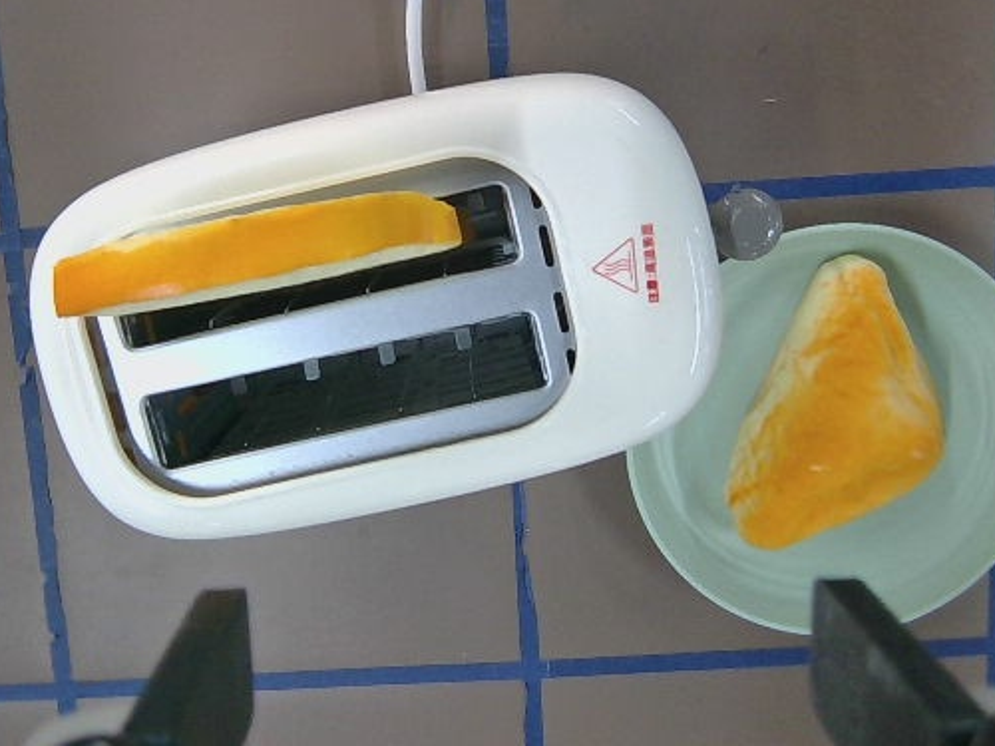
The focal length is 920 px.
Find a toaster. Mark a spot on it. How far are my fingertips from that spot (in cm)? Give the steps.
Where the fingertips would meet: at (526, 608), depth ≈ 16.0 cm
Toaster: at (520, 353), depth ≈ 32.4 cm
Ahead = object depth - fingertip depth = 32.4 - 16.0 = 16.4 cm
Right of the fingertips ≈ 0.9 cm
Down from the fingertips ≈ -2.8 cm
Distance = √(ahead² + right² + down²) = √(16.4² + 0.9² + (-2.8)²) = 16.7 cm
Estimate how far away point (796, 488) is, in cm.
41.7
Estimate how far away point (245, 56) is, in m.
0.439
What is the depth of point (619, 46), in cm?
43.5
